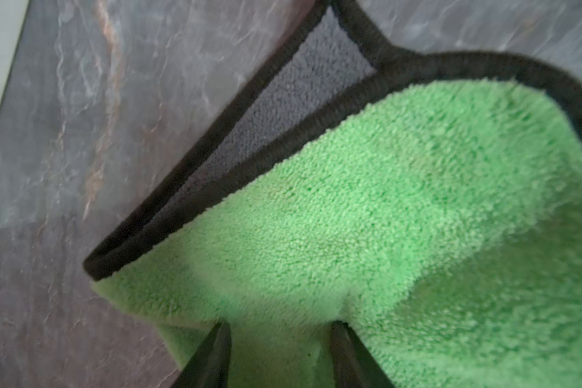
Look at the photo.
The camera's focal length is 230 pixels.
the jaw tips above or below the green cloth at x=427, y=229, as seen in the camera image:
below
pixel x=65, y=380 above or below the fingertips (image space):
below
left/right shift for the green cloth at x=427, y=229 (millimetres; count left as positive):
-43
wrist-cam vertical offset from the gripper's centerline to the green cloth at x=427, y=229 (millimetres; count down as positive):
-51
